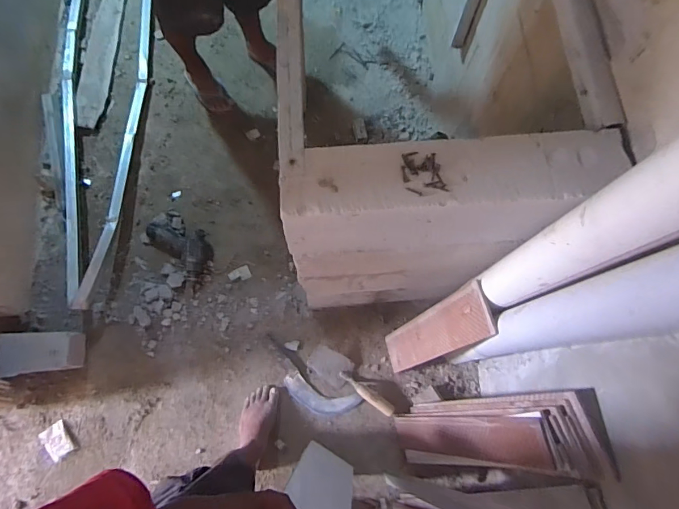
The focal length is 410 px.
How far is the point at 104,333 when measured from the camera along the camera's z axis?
54.00 inches

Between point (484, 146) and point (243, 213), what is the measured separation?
1.046 meters

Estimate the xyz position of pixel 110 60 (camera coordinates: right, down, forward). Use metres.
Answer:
(-0.916, -0.777, 1.647)

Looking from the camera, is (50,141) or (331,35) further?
(331,35)

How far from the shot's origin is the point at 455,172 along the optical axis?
568mm

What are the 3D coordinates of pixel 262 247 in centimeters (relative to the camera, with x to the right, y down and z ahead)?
(-26.4, -2.2, 140.9)

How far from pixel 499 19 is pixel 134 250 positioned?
1311 mm

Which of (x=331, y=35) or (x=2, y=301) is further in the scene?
(x=331, y=35)

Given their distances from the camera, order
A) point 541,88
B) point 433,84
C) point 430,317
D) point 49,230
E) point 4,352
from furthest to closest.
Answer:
point 433,84, point 49,230, point 4,352, point 430,317, point 541,88

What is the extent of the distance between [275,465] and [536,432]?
85.1 centimetres

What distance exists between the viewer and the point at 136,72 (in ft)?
5.343

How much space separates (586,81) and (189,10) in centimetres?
107.2

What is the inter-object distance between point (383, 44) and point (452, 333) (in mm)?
1292

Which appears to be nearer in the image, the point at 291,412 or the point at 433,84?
the point at 291,412

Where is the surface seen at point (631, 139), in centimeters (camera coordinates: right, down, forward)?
(42.0, -16.6, 59.4)

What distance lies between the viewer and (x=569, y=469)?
670 mm

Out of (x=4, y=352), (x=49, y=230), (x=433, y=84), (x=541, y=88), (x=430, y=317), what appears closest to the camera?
(x=541, y=88)

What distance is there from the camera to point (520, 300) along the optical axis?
77.2 cm

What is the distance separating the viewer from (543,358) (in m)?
0.887

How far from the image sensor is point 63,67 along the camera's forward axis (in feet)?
5.115

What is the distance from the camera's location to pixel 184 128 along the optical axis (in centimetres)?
157.8

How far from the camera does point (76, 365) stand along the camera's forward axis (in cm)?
129.7

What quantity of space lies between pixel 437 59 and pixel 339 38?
41.4cm
